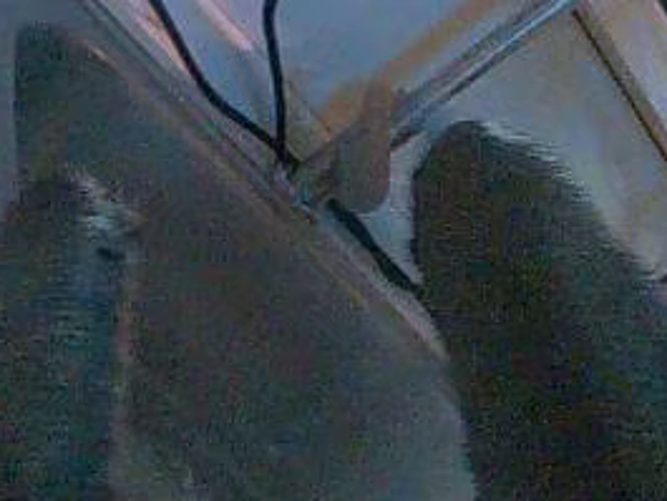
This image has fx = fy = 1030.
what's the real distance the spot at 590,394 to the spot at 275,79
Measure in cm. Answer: 51.2cm.
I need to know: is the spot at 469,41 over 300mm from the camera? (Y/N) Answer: Y.
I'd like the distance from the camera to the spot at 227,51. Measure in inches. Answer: 22.3in.
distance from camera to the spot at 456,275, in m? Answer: 0.090m.
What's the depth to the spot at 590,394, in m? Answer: 0.070m.
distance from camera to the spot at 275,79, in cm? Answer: 56.8cm.
